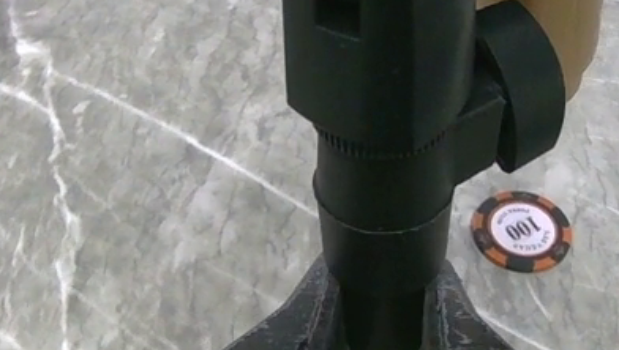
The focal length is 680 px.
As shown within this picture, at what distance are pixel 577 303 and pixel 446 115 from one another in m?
0.171

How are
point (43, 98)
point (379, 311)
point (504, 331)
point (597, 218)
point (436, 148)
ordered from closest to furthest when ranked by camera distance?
1. point (436, 148)
2. point (379, 311)
3. point (504, 331)
4. point (597, 218)
5. point (43, 98)

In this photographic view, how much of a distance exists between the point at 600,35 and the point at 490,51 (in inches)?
10.82

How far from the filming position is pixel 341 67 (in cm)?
9.4

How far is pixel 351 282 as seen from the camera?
0.124 metres

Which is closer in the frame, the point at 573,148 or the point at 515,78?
the point at 515,78

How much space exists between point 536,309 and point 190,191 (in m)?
0.146

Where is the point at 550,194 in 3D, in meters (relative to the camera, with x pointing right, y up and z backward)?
(0.102, -0.008, -0.277)

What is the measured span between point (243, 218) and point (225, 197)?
0.014 m

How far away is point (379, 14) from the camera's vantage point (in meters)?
0.087

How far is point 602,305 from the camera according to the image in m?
0.240

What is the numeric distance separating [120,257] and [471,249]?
133 millimetres

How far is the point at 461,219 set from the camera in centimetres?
27.1

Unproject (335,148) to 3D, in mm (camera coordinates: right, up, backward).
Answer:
(4, 4, -107)

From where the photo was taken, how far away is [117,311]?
0.254 m

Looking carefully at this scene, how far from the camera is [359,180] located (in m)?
0.107

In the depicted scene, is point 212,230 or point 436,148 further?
point 212,230

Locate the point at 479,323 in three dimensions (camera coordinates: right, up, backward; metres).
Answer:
(0.026, -0.023, -0.101)

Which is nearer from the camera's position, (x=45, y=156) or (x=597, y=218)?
(x=597, y=218)

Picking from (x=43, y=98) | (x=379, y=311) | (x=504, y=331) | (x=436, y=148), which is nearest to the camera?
(x=436, y=148)

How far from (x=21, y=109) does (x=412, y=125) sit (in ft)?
0.898

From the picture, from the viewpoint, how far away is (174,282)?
260 mm

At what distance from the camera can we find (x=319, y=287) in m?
0.121
